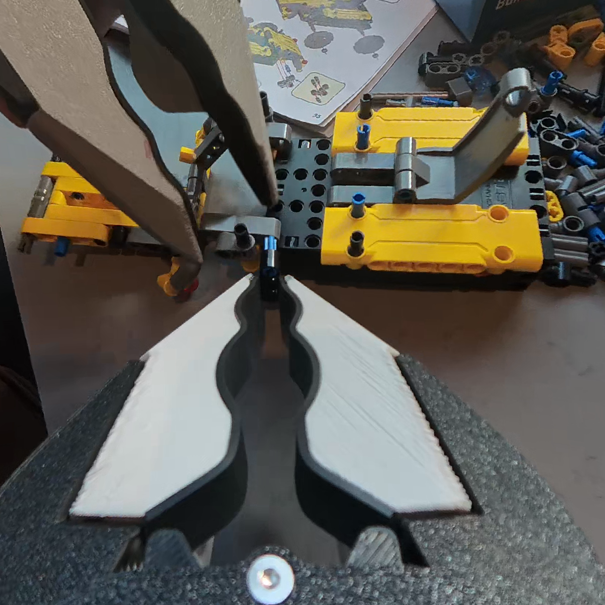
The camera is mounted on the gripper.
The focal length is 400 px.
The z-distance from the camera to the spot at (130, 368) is 90 mm.
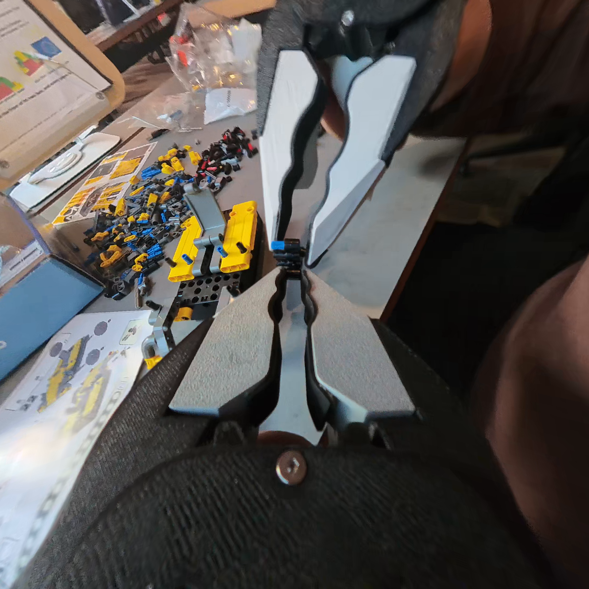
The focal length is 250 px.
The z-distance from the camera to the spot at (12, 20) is 376 mm.
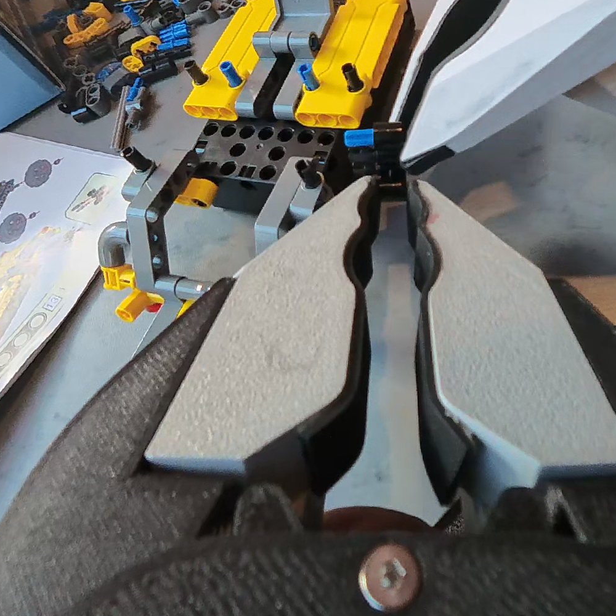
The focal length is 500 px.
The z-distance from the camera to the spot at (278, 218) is 145 mm.
